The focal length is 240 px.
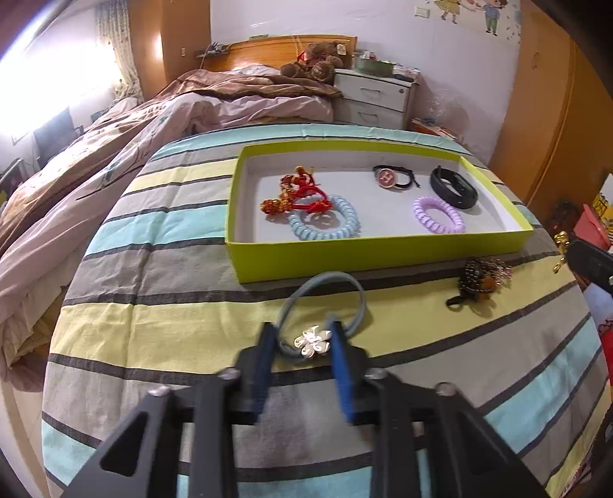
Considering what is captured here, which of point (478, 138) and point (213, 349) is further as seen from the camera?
point (478, 138)

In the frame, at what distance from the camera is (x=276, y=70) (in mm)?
1179

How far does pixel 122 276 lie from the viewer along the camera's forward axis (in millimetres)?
142

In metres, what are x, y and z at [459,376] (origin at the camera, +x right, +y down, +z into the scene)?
(0.093, 0.065, 0.108)

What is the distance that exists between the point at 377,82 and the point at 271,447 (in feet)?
4.249

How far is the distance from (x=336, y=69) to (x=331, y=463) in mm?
1401

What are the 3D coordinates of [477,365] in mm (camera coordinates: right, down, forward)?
(111, 62, 110)

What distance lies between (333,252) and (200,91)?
866 mm

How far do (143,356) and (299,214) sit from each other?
0.149m

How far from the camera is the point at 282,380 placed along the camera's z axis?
4.35 inches

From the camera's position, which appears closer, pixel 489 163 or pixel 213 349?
pixel 213 349

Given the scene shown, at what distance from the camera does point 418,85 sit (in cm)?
100.0

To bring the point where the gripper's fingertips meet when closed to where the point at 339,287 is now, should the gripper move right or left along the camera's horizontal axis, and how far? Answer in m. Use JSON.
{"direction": "right", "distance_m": 0.023}

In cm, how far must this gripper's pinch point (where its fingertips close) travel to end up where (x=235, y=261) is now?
5.5

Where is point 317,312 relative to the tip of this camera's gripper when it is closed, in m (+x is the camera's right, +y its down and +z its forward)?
(0.008, -0.009, 0.006)

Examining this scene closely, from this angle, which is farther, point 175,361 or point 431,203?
point 431,203

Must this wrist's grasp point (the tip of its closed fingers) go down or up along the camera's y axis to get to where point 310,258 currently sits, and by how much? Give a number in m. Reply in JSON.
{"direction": "up", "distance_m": 0.041}

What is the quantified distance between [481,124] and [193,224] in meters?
1.720

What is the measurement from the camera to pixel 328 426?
95 mm

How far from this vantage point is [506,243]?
0.155 metres

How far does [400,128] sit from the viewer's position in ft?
3.213

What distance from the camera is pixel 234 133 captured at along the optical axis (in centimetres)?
31.9

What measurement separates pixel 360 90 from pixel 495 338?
4.063ft

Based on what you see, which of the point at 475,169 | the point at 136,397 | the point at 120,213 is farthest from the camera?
the point at 475,169

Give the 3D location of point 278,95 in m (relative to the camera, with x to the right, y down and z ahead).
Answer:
(-0.113, -0.759, 0.826)

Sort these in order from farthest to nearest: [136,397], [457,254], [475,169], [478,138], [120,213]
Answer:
[478,138] > [475,169] > [120,213] > [457,254] > [136,397]

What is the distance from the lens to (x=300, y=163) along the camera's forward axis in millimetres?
236
